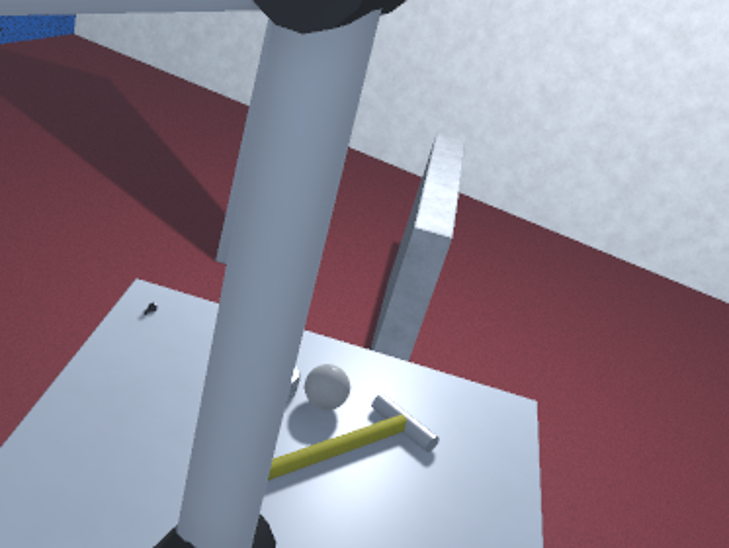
> How far into the scene is pixel 411,421, counting from the camera? Give it in metres. Format: JSON
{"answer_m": 1.41}
> What distance separates the hammer located at 358,439 from the camera? Give it in metres. Format: JSON
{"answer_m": 1.34}
> Distance from camera: which is greater, the ball located at 327,386 or pixel 282,304? Format: JSON
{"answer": "ball located at 327,386"}
> Between pixel 266,100 and pixel 348,451, which is nearer the lens? Format: JSON
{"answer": "pixel 266,100"}
